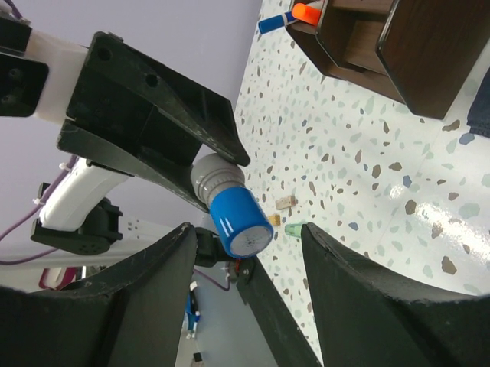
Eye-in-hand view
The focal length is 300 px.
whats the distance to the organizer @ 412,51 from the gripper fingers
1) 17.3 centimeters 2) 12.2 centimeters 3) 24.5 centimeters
3) 24.5 centimeters
